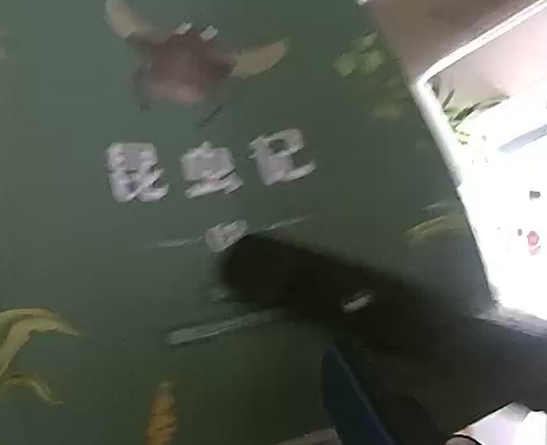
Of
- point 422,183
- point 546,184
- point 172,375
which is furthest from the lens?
point 546,184

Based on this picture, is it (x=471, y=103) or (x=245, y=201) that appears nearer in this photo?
(x=245, y=201)

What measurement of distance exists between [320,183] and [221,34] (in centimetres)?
6.0

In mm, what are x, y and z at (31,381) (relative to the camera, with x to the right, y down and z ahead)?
(-50, 35, 95)

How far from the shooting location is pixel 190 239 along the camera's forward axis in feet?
0.427

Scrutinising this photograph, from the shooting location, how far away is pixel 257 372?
4.76 inches

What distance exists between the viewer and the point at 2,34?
11.9 cm

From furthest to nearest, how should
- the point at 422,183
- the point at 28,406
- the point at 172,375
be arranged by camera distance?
the point at 422,183 > the point at 172,375 > the point at 28,406

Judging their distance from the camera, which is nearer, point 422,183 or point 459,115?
point 422,183

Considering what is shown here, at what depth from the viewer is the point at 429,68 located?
13.17 inches

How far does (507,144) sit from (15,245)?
69.13 inches

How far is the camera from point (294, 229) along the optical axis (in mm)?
144

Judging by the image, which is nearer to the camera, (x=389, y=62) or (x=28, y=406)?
(x=28, y=406)

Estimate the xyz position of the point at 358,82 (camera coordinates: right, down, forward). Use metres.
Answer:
(0.031, -0.048, 0.173)

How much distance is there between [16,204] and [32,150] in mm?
16

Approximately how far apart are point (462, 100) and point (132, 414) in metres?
1.684

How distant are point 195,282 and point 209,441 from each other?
0.040 m

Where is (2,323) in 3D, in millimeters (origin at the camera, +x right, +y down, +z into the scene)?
(-57, 22, 96)

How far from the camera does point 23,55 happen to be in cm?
12.1

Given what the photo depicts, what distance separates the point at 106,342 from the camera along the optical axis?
0.109 m

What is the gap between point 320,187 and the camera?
15.2 centimetres

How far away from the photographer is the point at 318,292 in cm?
12.7

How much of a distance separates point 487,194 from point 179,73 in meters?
1.594
